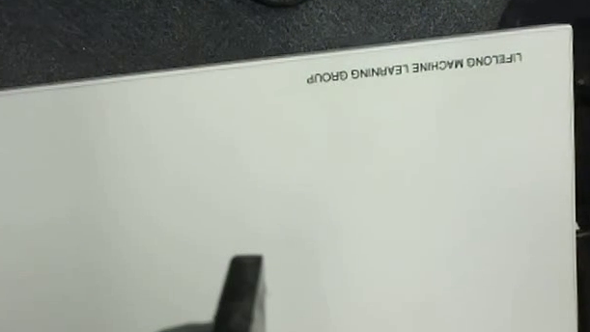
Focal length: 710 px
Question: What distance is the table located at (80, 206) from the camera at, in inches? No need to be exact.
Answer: ~21 inches

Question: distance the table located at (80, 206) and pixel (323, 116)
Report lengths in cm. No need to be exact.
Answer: ~19 centimetres

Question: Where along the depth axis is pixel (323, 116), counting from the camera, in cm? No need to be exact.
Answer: ~52 centimetres

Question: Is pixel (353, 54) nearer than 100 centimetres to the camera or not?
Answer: yes

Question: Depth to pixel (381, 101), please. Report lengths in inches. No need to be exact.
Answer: ~21 inches

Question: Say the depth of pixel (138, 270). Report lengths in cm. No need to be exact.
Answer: ~54 centimetres

